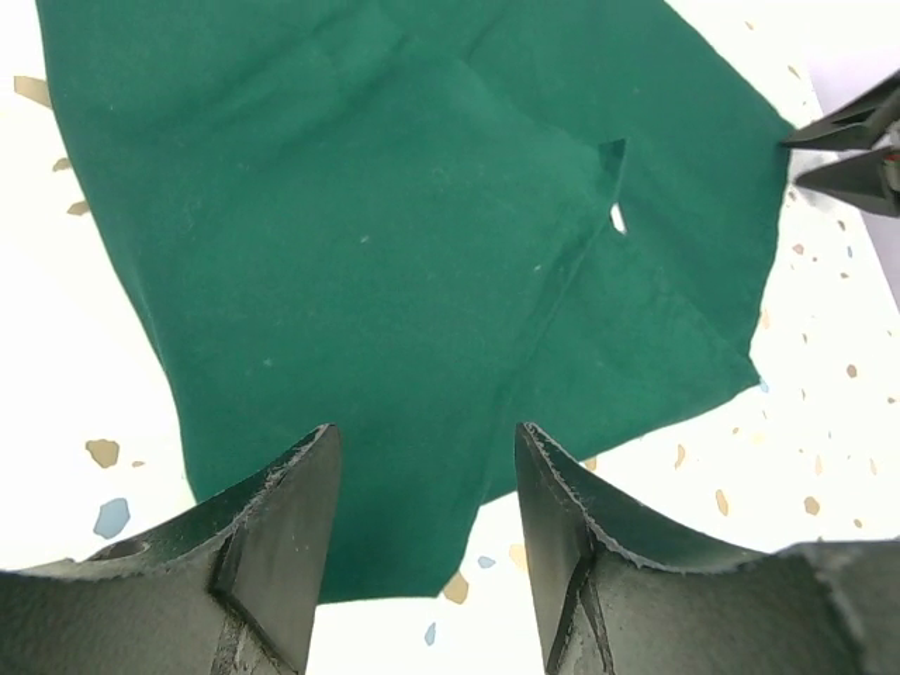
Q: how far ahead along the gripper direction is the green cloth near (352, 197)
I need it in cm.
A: 13.8 cm
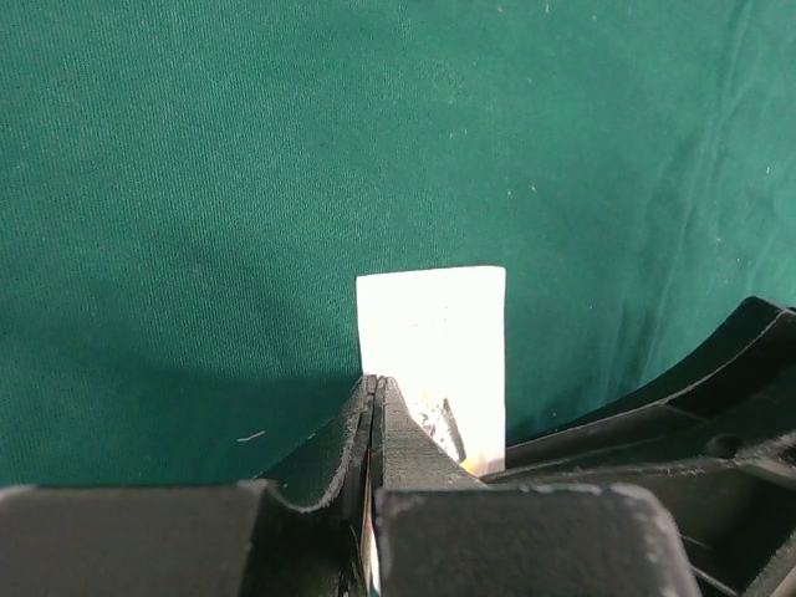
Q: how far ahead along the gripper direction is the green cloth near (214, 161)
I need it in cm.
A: 2.7 cm
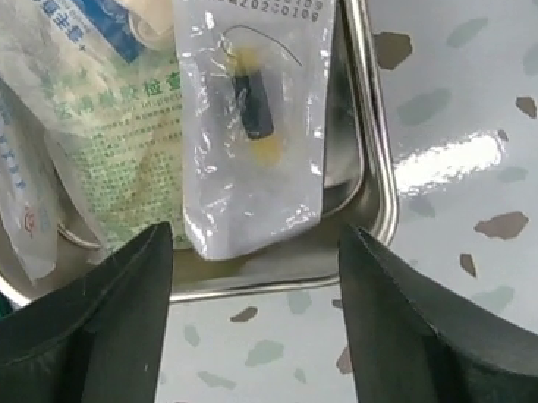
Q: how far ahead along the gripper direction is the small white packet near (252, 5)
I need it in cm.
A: 8.0 cm
